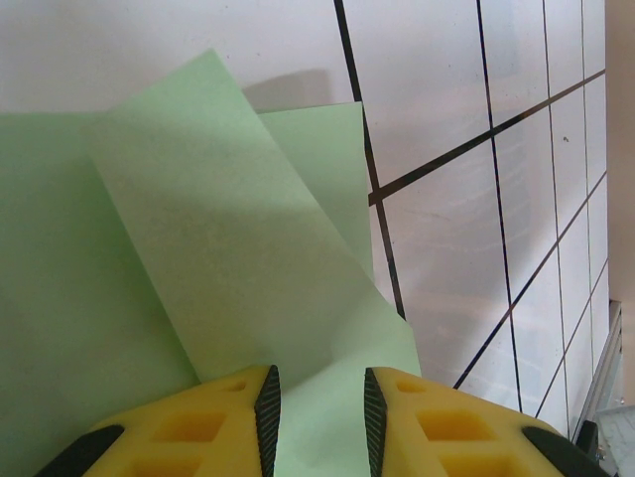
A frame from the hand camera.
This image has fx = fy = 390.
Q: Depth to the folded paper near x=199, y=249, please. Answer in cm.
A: Roughly 8.2 cm.
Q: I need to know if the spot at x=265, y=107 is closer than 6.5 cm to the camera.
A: no
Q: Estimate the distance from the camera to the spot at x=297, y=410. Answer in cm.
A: It's roughly 10.4 cm from the lens.
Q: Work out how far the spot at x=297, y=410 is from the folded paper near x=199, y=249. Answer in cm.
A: Just about 5.2 cm.
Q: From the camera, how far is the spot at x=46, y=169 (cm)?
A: I'd estimate 6.5 cm.
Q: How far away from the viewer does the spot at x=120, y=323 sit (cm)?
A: I'd say 7.4 cm.
